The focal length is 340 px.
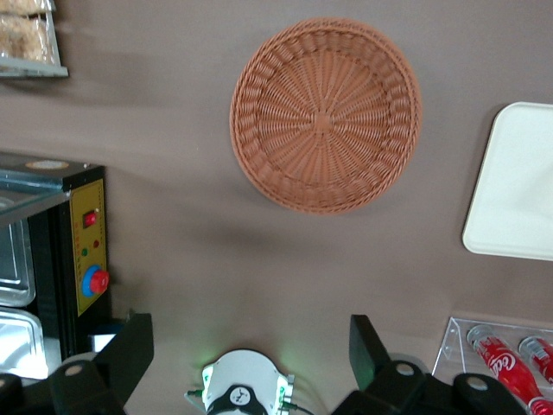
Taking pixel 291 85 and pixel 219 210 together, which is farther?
pixel 219 210

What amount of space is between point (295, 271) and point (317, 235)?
0.087 metres

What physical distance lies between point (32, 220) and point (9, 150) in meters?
0.204

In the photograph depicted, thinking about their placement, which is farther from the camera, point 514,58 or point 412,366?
point 514,58

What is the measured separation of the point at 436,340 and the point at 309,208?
1.317 feet

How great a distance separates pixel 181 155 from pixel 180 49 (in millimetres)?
172

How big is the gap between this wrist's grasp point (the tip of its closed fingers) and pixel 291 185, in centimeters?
42.8

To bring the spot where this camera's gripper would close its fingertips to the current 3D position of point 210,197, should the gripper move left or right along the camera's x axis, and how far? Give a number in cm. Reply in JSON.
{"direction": "left", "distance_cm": 11.4}

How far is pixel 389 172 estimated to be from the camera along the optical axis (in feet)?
1.760

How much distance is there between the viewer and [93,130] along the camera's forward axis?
1.942 feet

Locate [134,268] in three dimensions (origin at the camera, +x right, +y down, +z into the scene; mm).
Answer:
(-291, 113, 672)

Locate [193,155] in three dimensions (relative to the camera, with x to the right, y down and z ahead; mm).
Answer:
(-152, -101, 595)

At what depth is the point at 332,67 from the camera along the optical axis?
526 millimetres

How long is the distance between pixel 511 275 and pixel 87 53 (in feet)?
2.794

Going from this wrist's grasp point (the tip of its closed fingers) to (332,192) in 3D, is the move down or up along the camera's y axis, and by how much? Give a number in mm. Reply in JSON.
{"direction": "up", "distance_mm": 86}

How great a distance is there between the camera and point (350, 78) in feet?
1.736

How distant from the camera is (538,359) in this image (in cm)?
61.1

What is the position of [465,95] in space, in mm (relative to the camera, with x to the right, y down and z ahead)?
(301, -188, 538)

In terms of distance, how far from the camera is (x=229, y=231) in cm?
63.6

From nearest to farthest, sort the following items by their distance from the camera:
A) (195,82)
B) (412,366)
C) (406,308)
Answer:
(412,366) → (195,82) → (406,308)

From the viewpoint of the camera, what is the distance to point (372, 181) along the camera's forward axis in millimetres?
553

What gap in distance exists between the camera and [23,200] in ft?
1.465

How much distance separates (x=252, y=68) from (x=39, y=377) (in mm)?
667

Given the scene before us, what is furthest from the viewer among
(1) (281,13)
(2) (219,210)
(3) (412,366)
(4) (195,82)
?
(2) (219,210)

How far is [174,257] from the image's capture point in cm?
65.9

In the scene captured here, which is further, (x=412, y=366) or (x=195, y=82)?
(x=195, y=82)

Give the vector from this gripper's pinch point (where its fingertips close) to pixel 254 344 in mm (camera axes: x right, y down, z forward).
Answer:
(-40, 229, 548)
